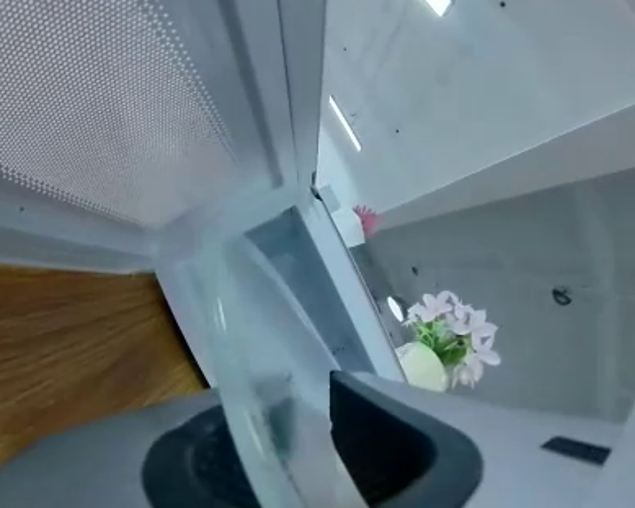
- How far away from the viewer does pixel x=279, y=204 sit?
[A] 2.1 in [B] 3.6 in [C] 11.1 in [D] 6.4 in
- C
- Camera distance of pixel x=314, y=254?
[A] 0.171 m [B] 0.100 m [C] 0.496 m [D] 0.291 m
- D
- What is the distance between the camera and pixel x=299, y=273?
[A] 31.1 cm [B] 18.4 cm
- A
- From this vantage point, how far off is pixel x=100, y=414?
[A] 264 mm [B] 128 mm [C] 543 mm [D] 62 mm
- B
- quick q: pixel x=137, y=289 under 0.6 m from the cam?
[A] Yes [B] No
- A
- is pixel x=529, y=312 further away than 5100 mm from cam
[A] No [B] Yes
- A
